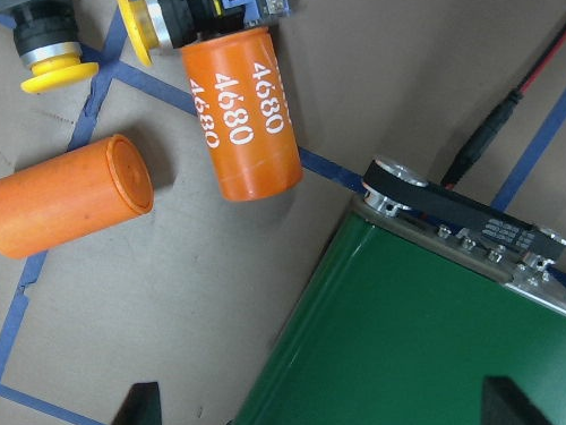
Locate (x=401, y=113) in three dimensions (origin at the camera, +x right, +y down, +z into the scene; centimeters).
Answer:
(6.7, -5.6, 29.6)

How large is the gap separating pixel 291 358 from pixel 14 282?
0.190 metres

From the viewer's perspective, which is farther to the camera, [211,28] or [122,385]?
[122,385]

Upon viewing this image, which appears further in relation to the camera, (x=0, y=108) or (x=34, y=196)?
(x=0, y=108)

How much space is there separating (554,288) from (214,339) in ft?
0.670

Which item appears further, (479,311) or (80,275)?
(80,275)

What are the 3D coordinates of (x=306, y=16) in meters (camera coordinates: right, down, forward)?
(0.012, -0.105, 0.279)

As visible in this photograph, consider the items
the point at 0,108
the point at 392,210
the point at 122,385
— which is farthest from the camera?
the point at 122,385

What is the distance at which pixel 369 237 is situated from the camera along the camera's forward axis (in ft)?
0.800

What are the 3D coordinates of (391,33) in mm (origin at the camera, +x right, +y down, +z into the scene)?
(58, -96, 281)

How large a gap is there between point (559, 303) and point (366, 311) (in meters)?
0.096

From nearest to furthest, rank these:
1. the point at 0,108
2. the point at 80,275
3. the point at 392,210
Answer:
the point at 392,210 < the point at 0,108 < the point at 80,275

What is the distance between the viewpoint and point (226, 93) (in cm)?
24.7

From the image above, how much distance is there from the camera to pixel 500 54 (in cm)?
28.5

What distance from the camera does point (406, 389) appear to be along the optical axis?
0.897 feet

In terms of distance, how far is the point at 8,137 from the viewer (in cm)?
30.1

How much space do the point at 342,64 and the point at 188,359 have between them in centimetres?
21.4

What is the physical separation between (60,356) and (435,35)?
308 millimetres

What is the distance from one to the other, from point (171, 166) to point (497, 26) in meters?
0.196

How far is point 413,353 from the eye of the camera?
26.6 centimetres

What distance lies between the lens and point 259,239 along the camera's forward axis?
0.322 m

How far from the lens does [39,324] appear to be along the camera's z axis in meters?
0.344

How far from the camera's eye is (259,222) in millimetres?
319
